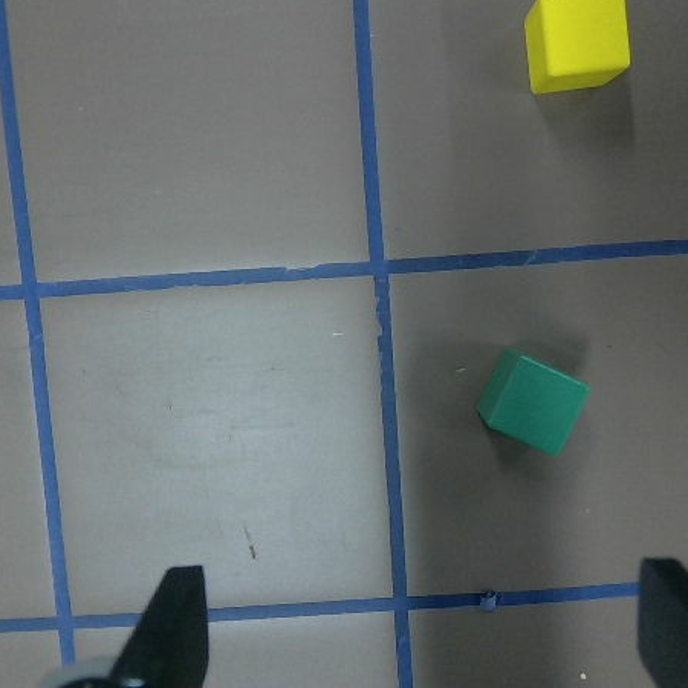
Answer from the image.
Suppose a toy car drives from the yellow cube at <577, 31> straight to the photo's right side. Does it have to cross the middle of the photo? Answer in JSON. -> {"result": "no"}
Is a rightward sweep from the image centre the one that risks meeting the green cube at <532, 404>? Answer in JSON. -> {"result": "yes"}
